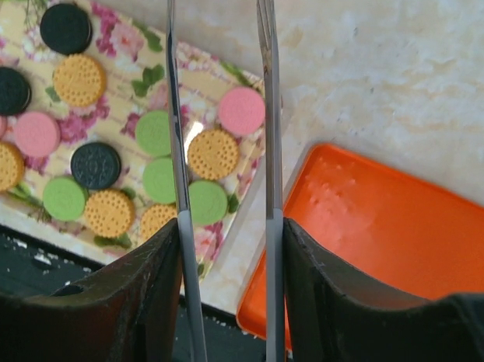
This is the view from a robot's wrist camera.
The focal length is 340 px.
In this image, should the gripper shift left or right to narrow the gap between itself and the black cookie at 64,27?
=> left
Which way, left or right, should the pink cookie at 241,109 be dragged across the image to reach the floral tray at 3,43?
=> left
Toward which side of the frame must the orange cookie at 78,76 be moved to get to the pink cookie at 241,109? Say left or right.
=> right
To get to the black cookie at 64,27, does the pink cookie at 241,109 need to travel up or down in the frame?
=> up
